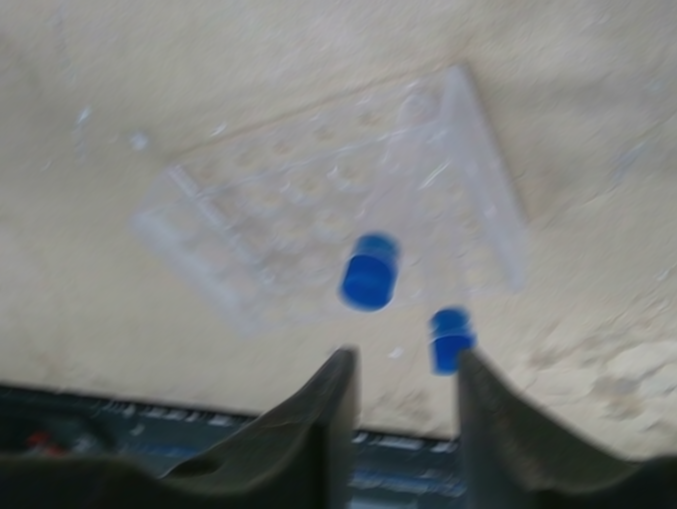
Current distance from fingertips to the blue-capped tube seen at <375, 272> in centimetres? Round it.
around 3 cm
